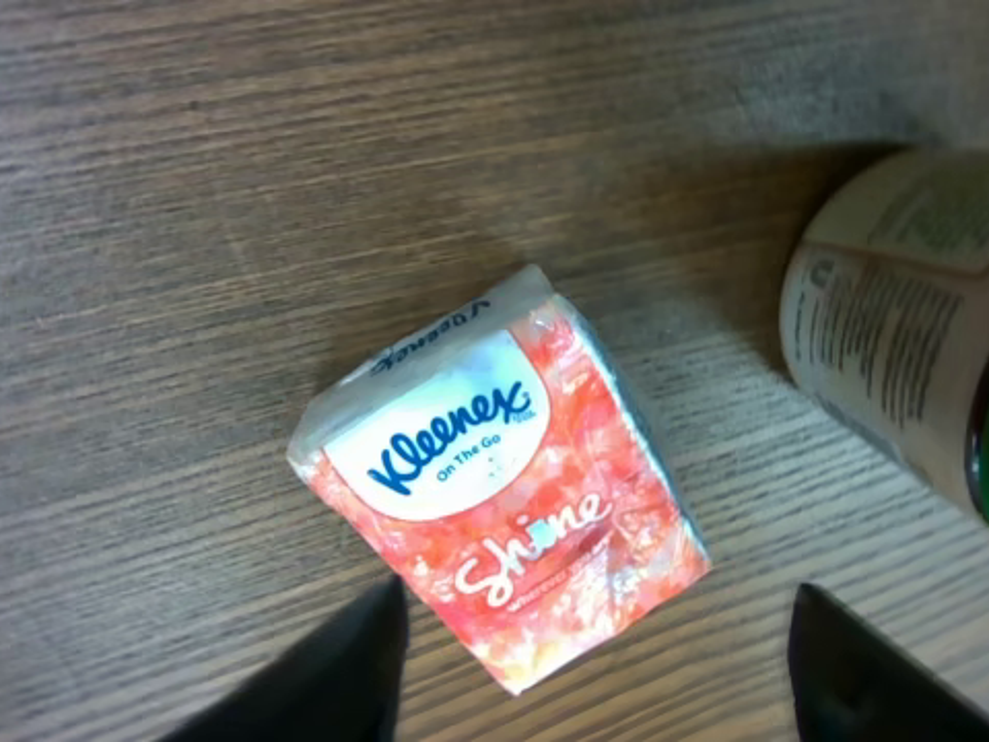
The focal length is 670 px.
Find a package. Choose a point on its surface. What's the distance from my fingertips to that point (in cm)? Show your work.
Where the fingertips would meet: at (595, 615), depth: about 9.5 cm
Package: at (472, 450), depth: about 11.6 cm
Ahead = object depth - fingertip depth = 11.6 - 9.5 = 2.1 cm
Right of the fingertips: about -2.1 cm
Down from the fingertips: about -2.1 cm
Distance = sqrt(ahead^2 + right^2 + down^2) = sqrt(2.1^2 + (-2.1)^2 + (-2.1)^2) = 3.6 cm
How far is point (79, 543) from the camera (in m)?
0.128
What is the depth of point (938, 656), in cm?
23.3
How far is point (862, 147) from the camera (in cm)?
14.8
